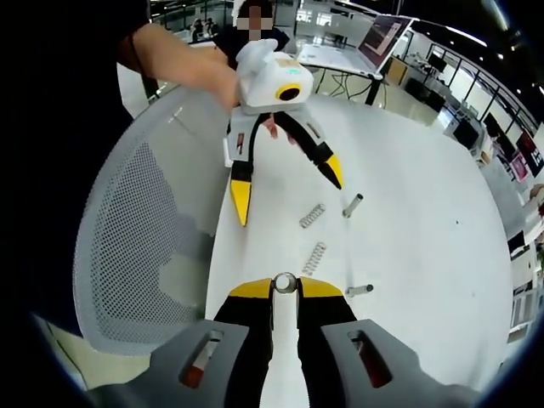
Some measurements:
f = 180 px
How do the spot at pixel x=190, y=149 and the spot at pixel x=350, y=140 compare, which is closer to the camera?
the spot at pixel x=190, y=149
What distance separates the spot at pixel x=372, y=147 from the spot at pixel x=190, y=149?
42.0 cm
checking depth order, the spot at pixel x=150, y=327 or the spot at pixel x=372, y=147 nearer the camera?
the spot at pixel x=150, y=327
